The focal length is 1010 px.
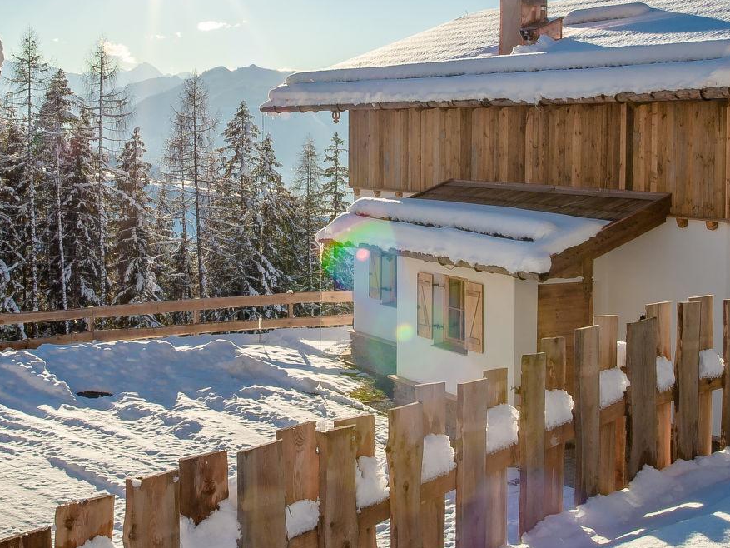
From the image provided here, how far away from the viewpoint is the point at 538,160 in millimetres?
15493

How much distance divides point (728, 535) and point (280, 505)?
2.15 m

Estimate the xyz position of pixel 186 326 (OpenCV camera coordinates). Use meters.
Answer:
(-3.46, 0.98, 19.61)

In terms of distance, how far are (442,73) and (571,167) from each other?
9.98 ft

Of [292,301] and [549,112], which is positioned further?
[292,301]

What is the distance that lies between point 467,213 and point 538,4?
4436mm

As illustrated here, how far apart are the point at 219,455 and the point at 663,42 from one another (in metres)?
10.8

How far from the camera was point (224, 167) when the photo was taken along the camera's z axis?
130 ft

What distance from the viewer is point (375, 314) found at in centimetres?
1749

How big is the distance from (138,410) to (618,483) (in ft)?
29.7

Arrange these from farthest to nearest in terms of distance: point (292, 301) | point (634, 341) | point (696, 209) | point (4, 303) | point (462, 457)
point (4, 303)
point (292, 301)
point (696, 209)
point (634, 341)
point (462, 457)

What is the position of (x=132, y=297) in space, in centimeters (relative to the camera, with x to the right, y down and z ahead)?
(-803, 78, 3475)

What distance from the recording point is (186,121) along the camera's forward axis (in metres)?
41.5

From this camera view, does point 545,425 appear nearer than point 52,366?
Yes

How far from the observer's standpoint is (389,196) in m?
18.8

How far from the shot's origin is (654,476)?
6566 mm

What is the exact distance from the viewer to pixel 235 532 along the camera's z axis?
4.45 meters

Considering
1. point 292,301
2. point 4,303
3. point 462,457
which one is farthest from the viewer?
point 4,303

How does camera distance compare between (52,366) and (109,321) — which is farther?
(109,321)

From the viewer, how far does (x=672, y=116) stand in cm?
1316

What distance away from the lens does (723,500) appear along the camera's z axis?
573cm

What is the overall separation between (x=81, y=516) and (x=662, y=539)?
2.81 m

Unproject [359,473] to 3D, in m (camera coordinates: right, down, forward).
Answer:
(-0.03, 0.95, 5.01)
